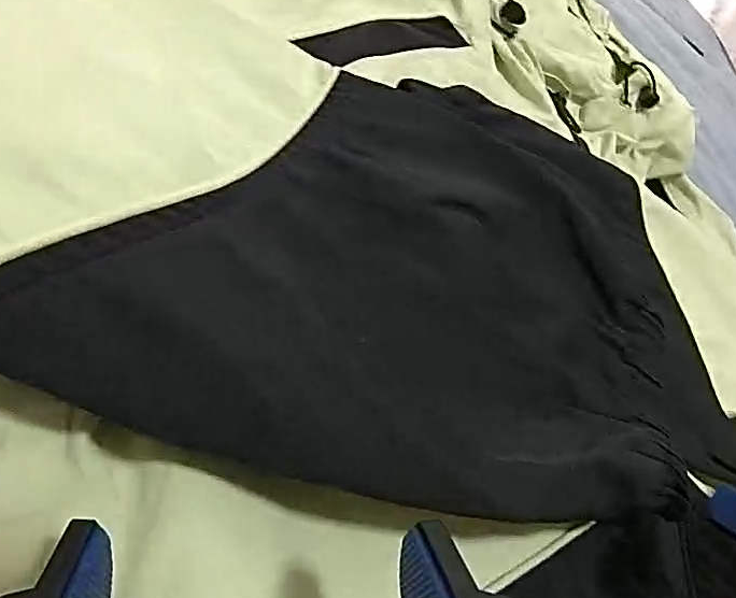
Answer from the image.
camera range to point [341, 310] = 18.0 cm.
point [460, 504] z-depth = 17.1 cm.
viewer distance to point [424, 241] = 21.8 cm.
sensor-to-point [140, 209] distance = 15.9 cm.
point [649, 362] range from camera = 27.4 cm.
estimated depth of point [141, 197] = 16.1 cm.
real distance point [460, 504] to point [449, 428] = 2.2 cm.
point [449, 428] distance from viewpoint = 18.1 cm.
